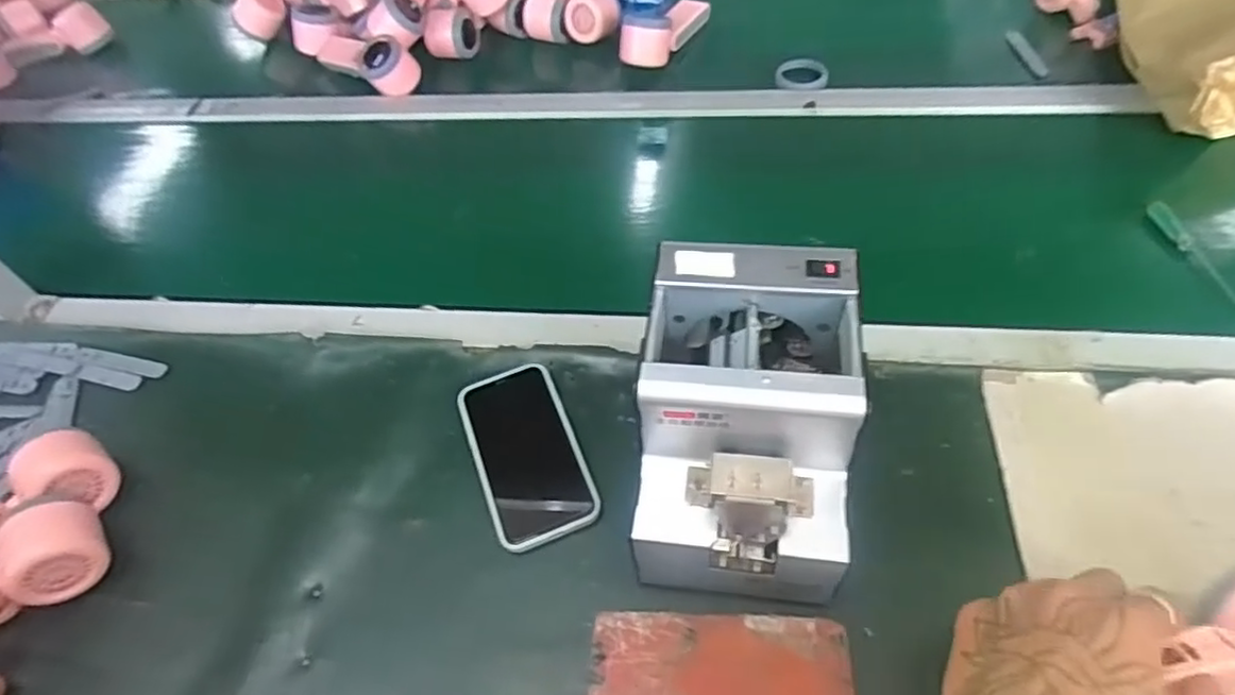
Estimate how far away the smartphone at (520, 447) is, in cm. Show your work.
Edges: (494, 375), (556, 539)
Actual size across the view ≈ 13.4 cm
Size in pixels = sqrt((556 - 494)^2 + (539 - 375)^2) = 175 px
Focal length ≈ 700 px
Distance from the camera = focal length * actual size / size in pixels = 700 * 13.4 / 175 = 53.6 cm
